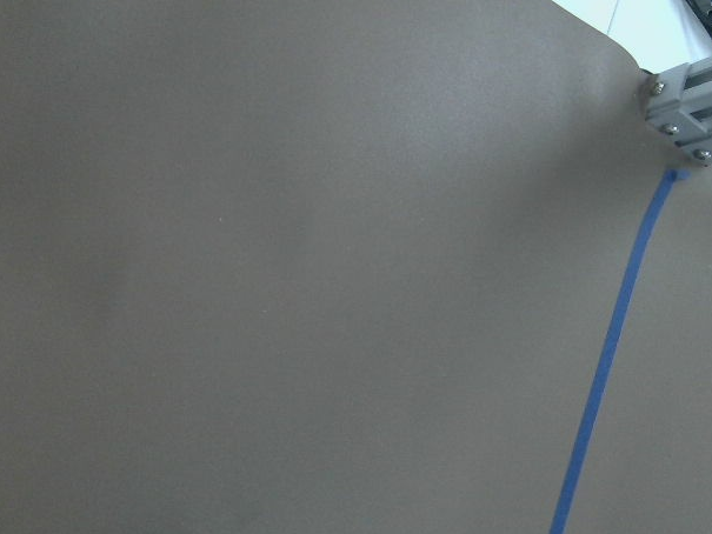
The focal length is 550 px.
[request] How far away from the viewer does the surface at (460, 449) sit? No need to be exact. Tell me briefly.
[reply] Close to 29 cm.
[request] What's the distance from my viewpoint to the surface at (630, 352)? No need to be exact. Tell me briefly.
[reply] Looks like 33 cm.
[request] Quick one: the surface at (434, 113) or the surface at (283, 499), which is farther out from the camera? Tell me briefly.
[reply] The surface at (434, 113), by depth.
